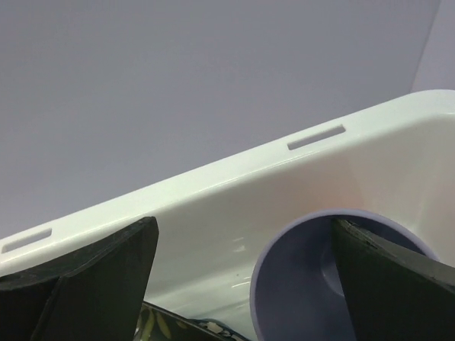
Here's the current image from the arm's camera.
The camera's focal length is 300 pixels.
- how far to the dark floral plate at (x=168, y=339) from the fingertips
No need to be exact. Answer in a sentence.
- Measured from the fingertips, the dark floral plate at (x=168, y=339) is 15 centimetres away.
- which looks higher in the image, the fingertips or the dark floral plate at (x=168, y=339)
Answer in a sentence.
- In the image, the fingertips appear higher than the dark floral plate at (x=168, y=339).
